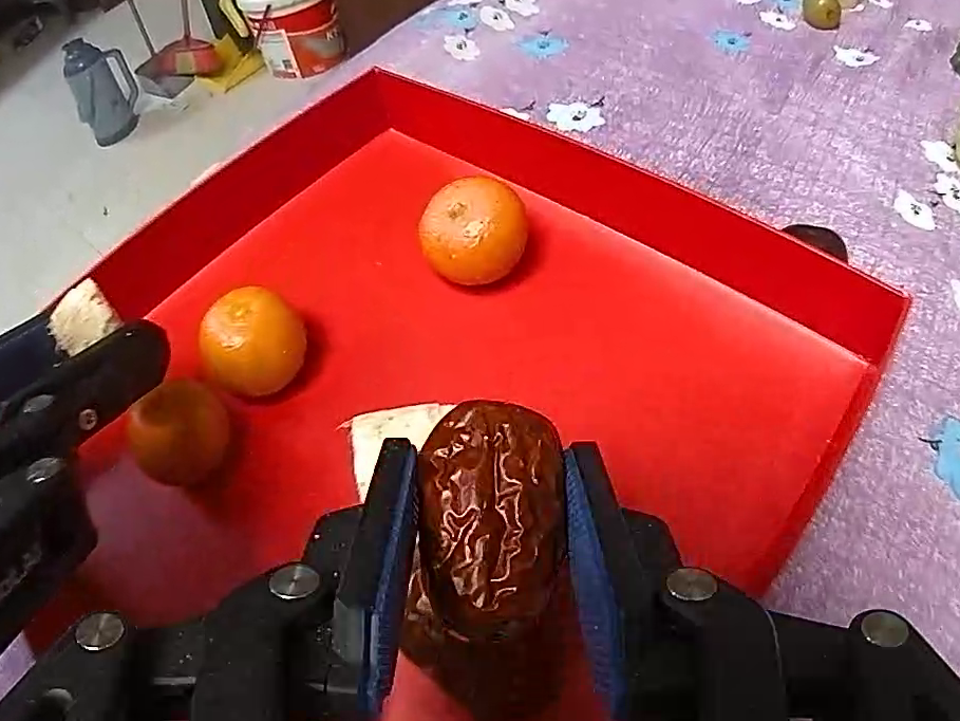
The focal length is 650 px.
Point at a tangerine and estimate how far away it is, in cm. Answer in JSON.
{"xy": [471, 230], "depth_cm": 20.8}
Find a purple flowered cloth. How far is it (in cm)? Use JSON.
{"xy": [835, 106], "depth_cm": 27.2}
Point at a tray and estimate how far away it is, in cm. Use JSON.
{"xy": [682, 335], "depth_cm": 20.1}
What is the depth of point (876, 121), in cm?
26.3
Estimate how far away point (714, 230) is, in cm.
19.9
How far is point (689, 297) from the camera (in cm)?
21.0
